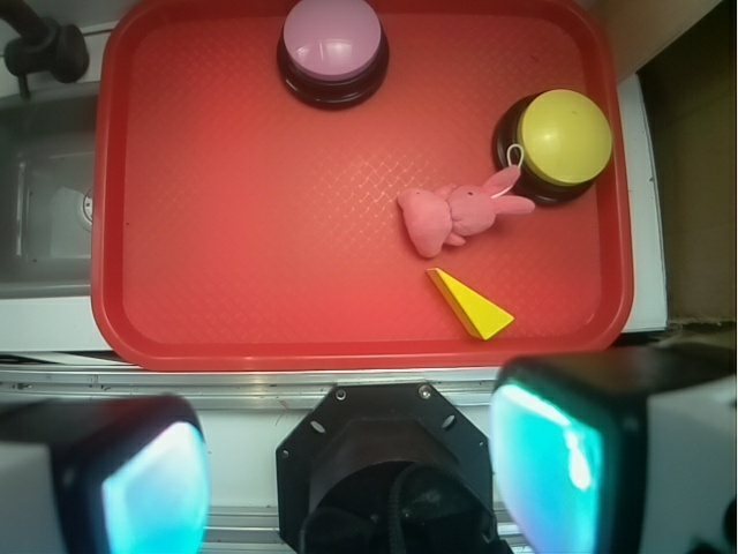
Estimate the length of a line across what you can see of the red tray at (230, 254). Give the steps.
Physical size ≈ 41.7 cm
Opposite edges: (95, 185), (625, 185)
Size in the image = 625 - 95 = 530 px
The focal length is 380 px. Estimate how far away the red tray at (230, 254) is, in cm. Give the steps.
Distance from the camera = focal length · physical size / size in the image = 380 · 41.7 / 530 = 29.9 cm
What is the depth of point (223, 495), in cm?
28.4
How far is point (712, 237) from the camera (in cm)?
27.4
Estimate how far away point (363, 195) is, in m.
0.30
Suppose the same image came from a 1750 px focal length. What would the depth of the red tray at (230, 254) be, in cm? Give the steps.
Distance from the camera = focal length · physical size / size in the image = 1750 · 41.7 / 530 = 137.7 cm
